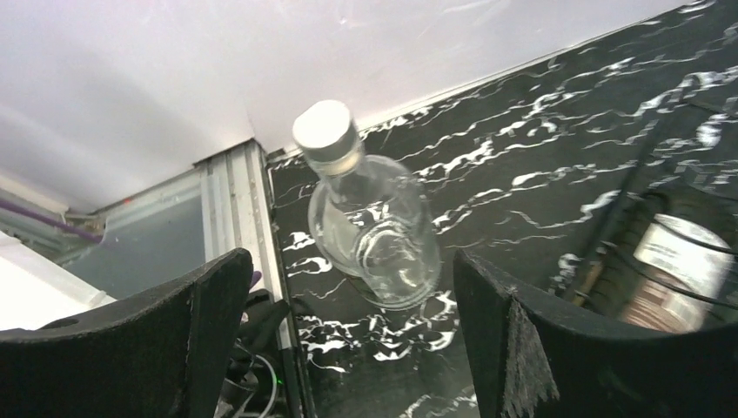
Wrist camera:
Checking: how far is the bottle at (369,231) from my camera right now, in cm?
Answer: ~26.2 cm
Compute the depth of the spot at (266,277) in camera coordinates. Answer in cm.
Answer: ~43.1 cm
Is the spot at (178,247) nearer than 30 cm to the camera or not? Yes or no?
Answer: No
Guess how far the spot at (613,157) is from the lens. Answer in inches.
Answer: ~15.7 in
